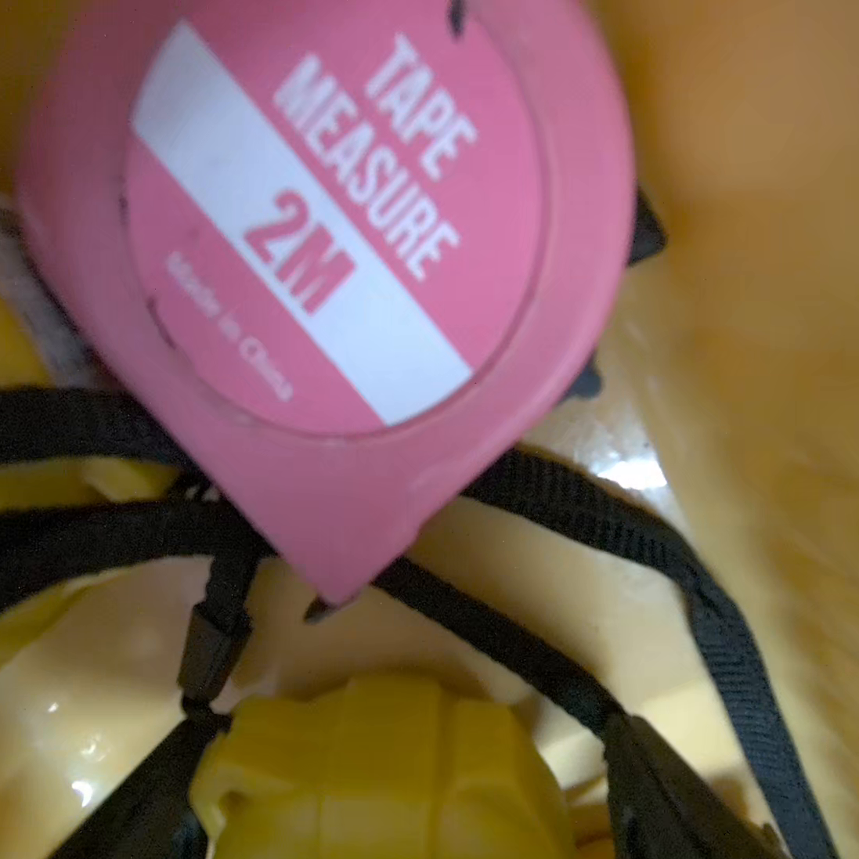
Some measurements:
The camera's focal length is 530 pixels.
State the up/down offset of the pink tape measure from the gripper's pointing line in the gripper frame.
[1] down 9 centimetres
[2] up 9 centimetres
[2] up 9 centimetres
